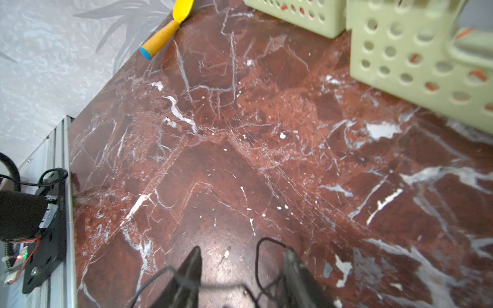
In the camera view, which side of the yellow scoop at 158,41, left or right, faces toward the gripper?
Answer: right
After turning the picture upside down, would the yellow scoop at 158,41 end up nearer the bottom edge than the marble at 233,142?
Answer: yes
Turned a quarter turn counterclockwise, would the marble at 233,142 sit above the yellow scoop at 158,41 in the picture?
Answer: yes
